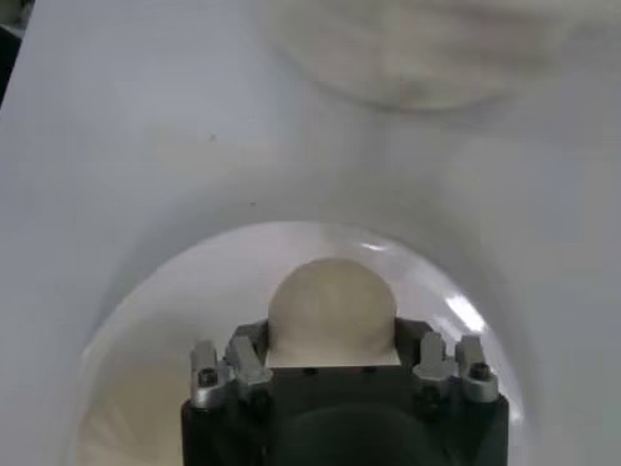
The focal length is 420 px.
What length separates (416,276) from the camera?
0.293 m

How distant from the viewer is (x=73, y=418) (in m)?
0.274

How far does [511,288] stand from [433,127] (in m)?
0.141

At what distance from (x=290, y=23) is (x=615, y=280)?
0.329 meters

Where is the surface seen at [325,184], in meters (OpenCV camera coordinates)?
(0.012, -0.038, 0.324)

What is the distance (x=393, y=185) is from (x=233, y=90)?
0.480ft

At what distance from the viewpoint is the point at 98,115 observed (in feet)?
1.060

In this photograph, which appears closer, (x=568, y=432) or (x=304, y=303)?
(x=304, y=303)

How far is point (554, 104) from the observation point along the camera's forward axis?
0.340m

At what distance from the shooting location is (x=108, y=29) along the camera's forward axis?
331 millimetres

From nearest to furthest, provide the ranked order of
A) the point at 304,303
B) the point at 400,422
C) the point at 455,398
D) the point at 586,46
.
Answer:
1. the point at 400,422
2. the point at 455,398
3. the point at 304,303
4. the point at 586,46

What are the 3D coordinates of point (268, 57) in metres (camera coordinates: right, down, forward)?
(-0.033, -0.139, 0.335)

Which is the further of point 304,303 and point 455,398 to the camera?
point 304,303

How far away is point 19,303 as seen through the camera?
11.96 inches

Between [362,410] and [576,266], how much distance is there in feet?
0.907

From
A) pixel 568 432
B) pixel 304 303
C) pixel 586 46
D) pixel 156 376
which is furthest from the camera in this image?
pixel 586 46

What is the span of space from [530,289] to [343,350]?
7.26 inches

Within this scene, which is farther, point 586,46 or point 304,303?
point 586,46

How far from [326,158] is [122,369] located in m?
0.209

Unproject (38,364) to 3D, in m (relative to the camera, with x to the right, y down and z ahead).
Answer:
(-0.194, 0.094, 0.299)

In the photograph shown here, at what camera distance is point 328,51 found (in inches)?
12.86

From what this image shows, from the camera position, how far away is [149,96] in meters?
0.327

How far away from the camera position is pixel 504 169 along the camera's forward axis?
1.087 feet
